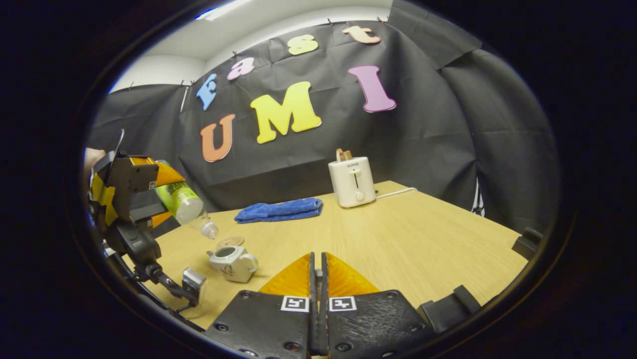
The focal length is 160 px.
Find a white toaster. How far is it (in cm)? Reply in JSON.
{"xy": [351, 182], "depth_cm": 48.2}
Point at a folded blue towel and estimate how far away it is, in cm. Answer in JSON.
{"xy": [278, 210], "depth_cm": 52.3}
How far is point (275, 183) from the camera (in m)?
0.792
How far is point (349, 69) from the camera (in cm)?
60.6
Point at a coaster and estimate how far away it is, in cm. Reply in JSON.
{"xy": [230, 242], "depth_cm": 37.0}
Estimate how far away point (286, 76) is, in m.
0.717
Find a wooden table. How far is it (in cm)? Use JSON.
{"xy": [398, 234], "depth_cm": 26.2}
